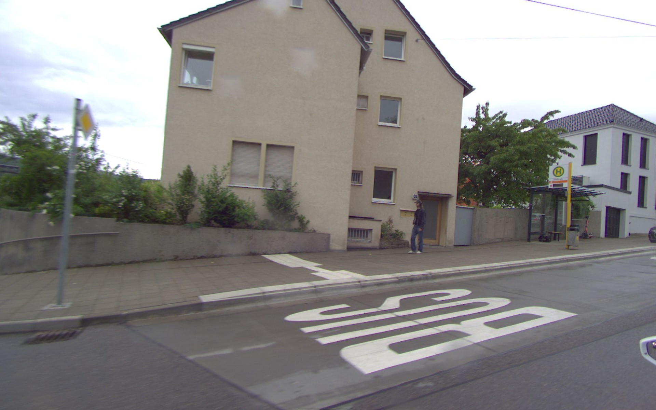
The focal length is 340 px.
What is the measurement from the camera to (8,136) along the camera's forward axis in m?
9.28

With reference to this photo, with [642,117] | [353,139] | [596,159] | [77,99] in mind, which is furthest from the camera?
[642,117]

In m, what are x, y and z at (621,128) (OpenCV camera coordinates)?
(22.14, -5.73, 25.58)

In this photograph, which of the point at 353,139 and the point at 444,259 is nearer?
the point at 444,259

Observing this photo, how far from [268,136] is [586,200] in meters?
19.6

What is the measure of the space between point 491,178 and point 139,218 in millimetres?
18103

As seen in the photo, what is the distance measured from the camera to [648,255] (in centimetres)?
1181

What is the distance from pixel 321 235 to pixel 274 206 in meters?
1.93

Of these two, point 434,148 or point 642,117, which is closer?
point 434,148

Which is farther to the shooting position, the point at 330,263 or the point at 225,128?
the point at 225,128

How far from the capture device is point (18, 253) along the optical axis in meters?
8.23

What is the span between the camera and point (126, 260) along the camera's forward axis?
8.73 metres

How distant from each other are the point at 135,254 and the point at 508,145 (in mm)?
18351

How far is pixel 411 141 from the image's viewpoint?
48.0 feet

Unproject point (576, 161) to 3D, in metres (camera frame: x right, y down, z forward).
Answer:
(19.79, -3.54, 27.08)

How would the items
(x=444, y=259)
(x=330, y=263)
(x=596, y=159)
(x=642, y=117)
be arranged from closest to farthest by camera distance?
(x=330, y=263) < (x=444, y=259) < (x=596, y=159) < (x=642, y=117)

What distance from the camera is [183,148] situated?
446 inches

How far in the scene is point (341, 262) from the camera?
8717 mm

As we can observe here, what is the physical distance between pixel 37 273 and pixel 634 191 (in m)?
35.8

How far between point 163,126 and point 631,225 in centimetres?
3250

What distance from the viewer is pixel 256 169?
1174 cm

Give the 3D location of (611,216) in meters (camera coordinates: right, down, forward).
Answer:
(19.96, 0.58, 23.95)

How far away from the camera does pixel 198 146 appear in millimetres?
11368
